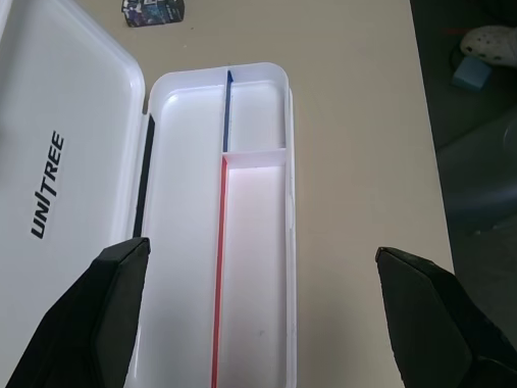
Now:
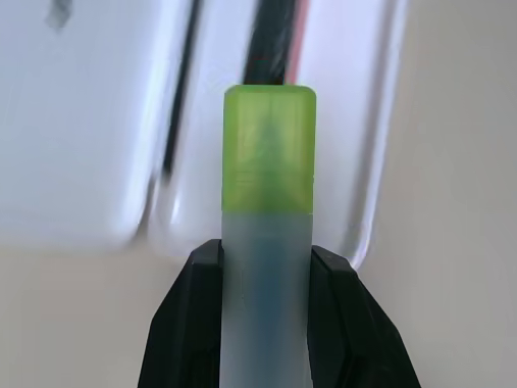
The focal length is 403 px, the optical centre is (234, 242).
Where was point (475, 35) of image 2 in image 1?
[351, 213]
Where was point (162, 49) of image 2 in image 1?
[124, 234]
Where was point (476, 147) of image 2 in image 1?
[366, 292]
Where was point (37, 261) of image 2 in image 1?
out of view
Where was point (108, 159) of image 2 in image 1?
hidden
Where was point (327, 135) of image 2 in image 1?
[258, 291]
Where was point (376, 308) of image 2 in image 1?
on the gripper
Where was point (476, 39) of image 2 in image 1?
[352, 215]
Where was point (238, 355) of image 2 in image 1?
out of view
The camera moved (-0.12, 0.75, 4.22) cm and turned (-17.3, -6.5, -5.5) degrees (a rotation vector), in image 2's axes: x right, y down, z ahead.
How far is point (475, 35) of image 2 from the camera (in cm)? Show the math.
Match in image 1: (351, 213)
Lens distortion: small
With the camera's turn undone = (351, 213) rotated by (17.3, 6.5, 5.5) degrees = (422, 95)
Shift in y = 95 − 35 = 60 px
Pixels from centre = 95 − 242 = -147 px
Depth = (focal length × move down − pixels from centre × move ahead) ÷ shift = (403 × 0.75 − (-147) × 4.22) ÷ 60 = (302.25 − (-620.34)) ÷ 60 = 922.59 ÷ 60 = 15.4 cm
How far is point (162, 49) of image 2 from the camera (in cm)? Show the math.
Match in image 1: (124, 234)
Lens distortion: small
With the camera's turn undone = (124, 234) rotated by (17.3, 6.5, 5.5) degrees = (175, 101)
Shift in y = 101 − 49 = 52 px
Pixels from centre = 101 − 242 = -141 px
Depth = (focal length × move down − pixels from centre × move ahead) ÷ shift = (403 × 0.75 − (-141) × 4.22) ÷ 52 = (302.25 − (-595.02)) ÷ 52 = 897.27 ÷ 52 = 17.3 cm
